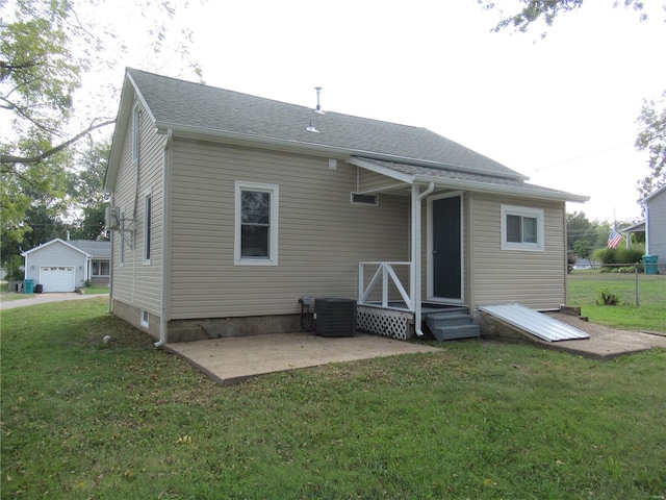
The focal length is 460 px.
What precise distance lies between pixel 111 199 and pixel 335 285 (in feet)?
26.7

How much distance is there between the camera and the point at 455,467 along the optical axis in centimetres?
304

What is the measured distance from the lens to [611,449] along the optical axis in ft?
10.8

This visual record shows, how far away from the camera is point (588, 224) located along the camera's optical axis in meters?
70.9

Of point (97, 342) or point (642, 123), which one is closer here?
point (97, 342)

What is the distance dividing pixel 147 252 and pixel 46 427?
539cm

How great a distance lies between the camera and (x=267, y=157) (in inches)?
323

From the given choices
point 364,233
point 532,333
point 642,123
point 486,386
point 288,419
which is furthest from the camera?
point 642,123

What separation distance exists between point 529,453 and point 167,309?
5.71m

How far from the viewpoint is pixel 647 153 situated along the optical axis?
29.3 meters

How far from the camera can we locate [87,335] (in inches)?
342

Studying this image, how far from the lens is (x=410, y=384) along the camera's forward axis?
4.80 m

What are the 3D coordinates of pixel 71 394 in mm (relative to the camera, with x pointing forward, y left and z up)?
(4668, 2672, -1472)

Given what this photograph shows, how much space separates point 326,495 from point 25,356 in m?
6.00

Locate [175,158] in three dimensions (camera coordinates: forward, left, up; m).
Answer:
(7.38, 2.54, 1.47)

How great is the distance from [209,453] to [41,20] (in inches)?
532

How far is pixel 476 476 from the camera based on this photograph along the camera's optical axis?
2.93 meters

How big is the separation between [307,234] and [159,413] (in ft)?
16.1

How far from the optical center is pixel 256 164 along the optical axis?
319 inches

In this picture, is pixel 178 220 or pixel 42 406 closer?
pixel 42 406

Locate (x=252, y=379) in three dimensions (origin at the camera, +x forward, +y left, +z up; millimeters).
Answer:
(4930, 870, -1397)

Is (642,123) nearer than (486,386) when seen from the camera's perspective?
No

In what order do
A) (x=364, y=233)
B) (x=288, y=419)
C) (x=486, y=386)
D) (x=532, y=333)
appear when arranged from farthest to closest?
(x=364, y=233), (x=532, y=333), (x=486, y=386), (x=288, y=419)
